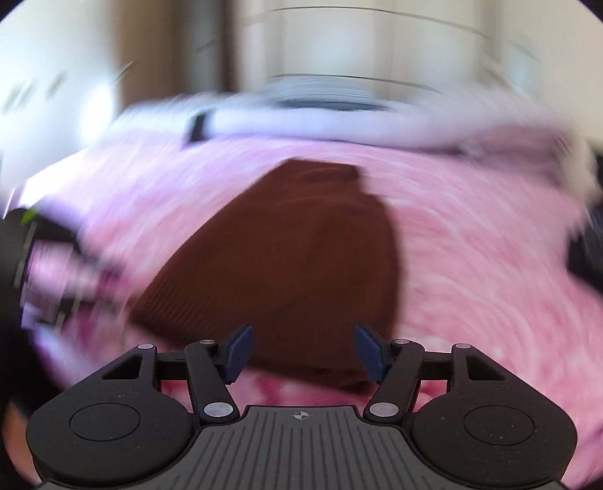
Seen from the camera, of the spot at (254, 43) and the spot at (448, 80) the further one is the spot at (254, 43).
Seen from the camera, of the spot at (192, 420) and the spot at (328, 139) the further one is the spot at (328, 139).
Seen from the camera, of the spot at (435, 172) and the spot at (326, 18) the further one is the spot at (326, 18).
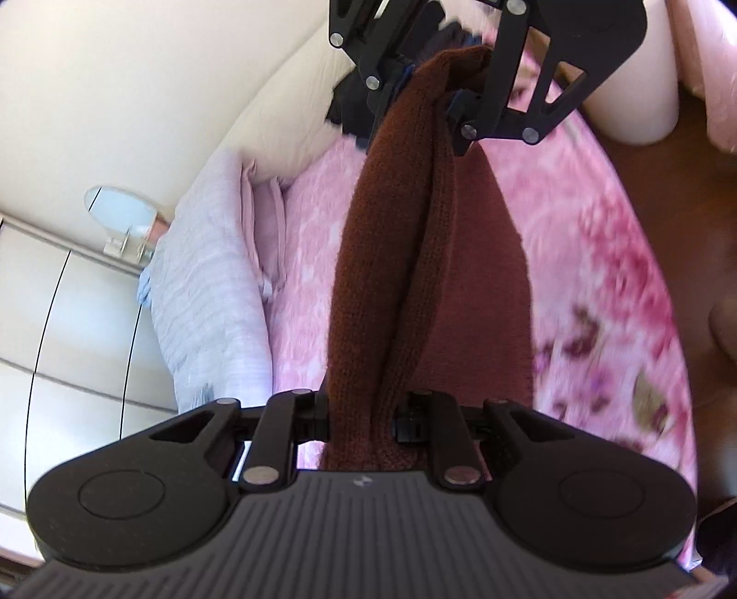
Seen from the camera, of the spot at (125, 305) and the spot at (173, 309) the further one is the spot at (125, 305).
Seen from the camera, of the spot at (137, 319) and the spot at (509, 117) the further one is the spot at (137, 319).
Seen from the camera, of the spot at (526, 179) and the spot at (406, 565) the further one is the spot at (526, 179).
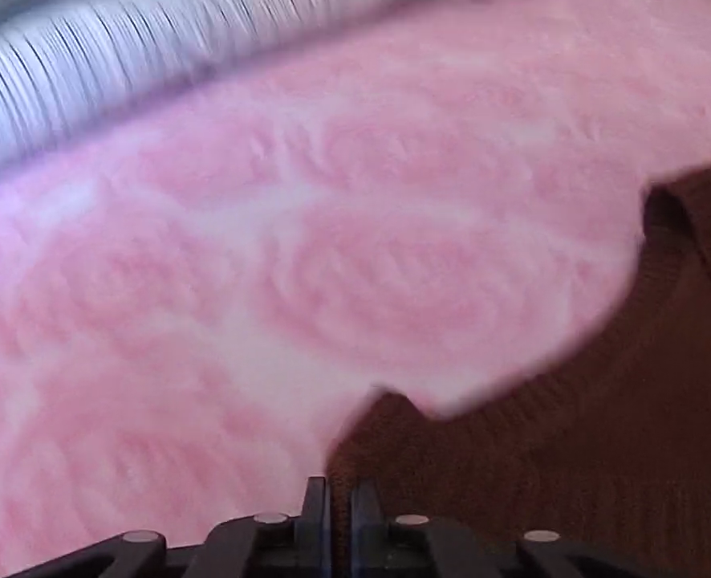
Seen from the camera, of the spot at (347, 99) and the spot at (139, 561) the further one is the spot at (347, 99).
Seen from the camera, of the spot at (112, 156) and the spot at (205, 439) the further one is the spot at (112, 156).
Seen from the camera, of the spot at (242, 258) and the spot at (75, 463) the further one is the spot at (242, 258).
